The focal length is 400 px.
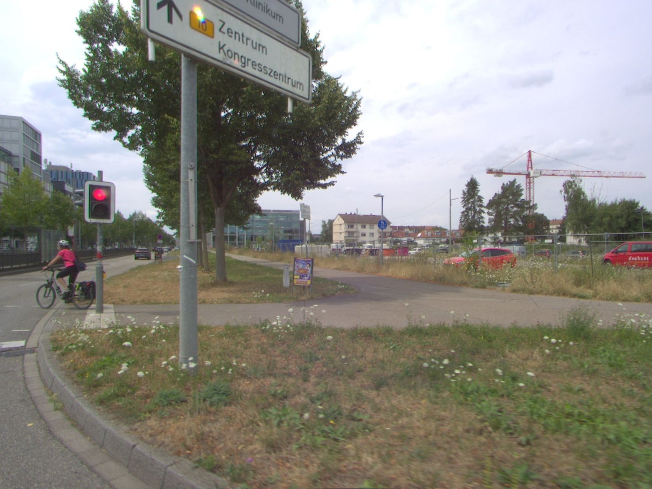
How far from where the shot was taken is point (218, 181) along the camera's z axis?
16.8 meters

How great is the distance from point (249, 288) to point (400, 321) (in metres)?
8.16

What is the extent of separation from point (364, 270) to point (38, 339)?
18.5 m

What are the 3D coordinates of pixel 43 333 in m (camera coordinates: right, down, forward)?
(-5.21, 1.59, 7.70)

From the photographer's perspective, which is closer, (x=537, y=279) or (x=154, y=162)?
(x=537, y=279)

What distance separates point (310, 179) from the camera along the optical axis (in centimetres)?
1465

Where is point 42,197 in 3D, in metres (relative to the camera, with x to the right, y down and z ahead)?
(-21.91, -3.48, 32.46)

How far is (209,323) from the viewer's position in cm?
834

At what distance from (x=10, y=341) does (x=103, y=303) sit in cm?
337

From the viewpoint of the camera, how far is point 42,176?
32784mm

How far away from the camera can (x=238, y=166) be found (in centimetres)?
1429

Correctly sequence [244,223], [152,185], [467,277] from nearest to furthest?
[467,277], [244,223], [152,185]

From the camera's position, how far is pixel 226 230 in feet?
55.7

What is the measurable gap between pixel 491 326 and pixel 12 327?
9.41m

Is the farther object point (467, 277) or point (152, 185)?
point (152, 185)

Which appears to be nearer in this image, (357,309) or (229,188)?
(357,309)

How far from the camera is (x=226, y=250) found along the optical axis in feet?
55.6

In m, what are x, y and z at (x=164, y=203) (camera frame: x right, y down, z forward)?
(-13.12, -3.14, 33.50)

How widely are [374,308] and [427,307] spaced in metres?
1.42

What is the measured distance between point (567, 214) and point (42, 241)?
230 ft

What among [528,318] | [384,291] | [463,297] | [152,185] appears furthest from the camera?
[152,185]

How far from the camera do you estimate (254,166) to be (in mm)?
15754

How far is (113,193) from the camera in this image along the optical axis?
10.4 m
